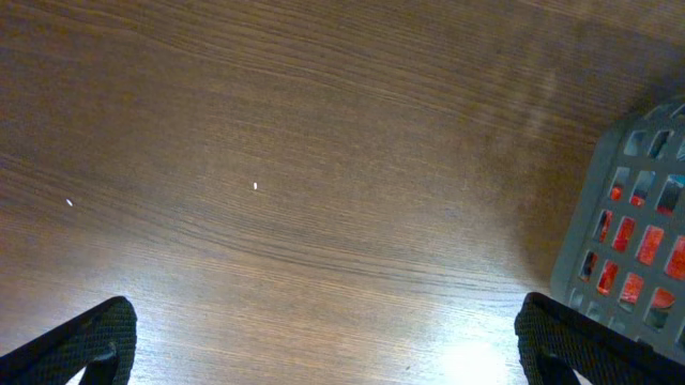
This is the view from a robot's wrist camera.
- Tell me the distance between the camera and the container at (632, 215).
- 26.7 centimetres
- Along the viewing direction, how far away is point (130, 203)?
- 31.0 centimetres
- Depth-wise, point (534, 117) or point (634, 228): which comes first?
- Point (634, 228)
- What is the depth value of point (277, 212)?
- 31.7 centimetres
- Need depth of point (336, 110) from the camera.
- 30.1 centimetres
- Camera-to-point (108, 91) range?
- 29.0 centimetres
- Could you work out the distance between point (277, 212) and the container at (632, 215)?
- 28.9 centimetres
